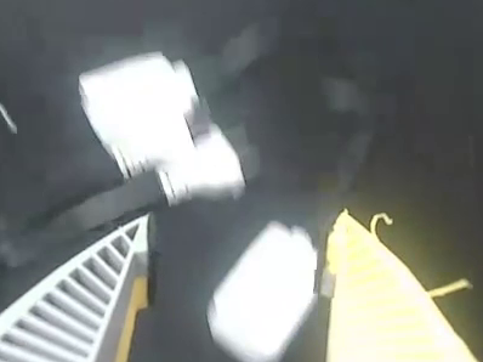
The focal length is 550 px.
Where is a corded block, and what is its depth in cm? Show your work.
Location: (263, 294)
Edges: (233, 267), (304, 321)
Apparent size = sqrt((304 - 233)^2 + (321 - 267)^2) = 89 px
Actual size: about 3.8 cm
Distance = focal length * actual size / apparent size = 550 * 3.8 / 89 = 23.5 cm
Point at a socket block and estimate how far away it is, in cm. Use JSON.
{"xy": [141, 108], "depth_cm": 29.4}
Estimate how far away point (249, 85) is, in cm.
32.3
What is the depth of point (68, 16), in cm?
35.2
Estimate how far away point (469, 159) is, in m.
0.314
